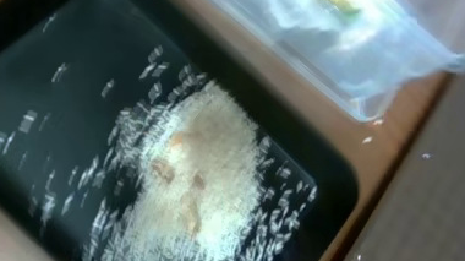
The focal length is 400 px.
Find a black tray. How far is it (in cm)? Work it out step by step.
Position in the image: (75, 28)
Opposite edges: (45, 247), (228, 53)
Size in pixels = sqrt((228 - 45)^2 + (247 - 53)^2) = 267 px
Physical size: about 18.9 cm
Distance = focal length * physical size / size in pixels = 400 * 18.9 / 267 = 28.3 cm
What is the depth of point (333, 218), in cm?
31.0
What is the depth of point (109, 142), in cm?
28.5
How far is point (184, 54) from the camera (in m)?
0.317
